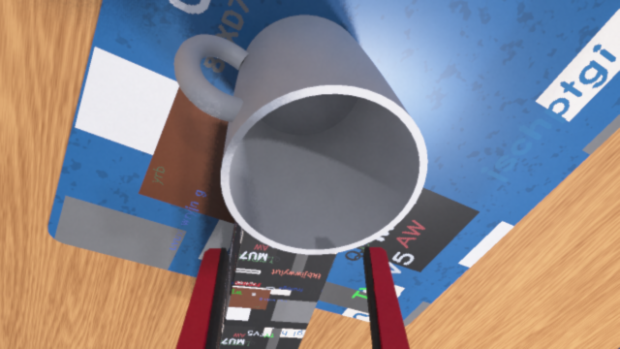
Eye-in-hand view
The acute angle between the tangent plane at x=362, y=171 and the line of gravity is 1 deg.
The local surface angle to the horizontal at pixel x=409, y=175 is 90 deg.
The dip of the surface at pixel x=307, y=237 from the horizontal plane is 90 deg.
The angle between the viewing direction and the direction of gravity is 36 deg.
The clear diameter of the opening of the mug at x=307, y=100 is 7.3 cm.
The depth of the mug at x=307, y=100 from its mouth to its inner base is 9.7 cm.
